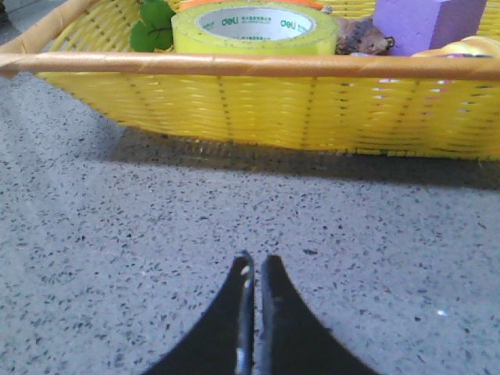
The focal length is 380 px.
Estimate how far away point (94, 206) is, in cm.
20.0
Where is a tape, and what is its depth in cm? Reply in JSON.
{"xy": [251, 27], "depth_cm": 30.4}
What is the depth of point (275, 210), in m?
0.199
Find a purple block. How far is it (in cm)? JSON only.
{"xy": [423, 25], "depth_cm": 29.8}
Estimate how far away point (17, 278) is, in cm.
16.5
